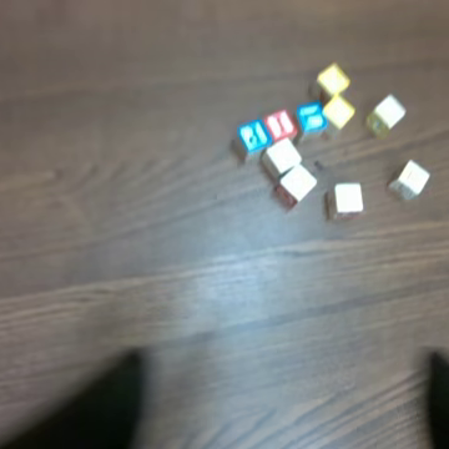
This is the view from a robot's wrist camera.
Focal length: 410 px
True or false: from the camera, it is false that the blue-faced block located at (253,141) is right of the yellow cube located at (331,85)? True
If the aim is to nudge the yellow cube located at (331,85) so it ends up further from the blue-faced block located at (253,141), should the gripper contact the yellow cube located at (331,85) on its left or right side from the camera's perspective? Left
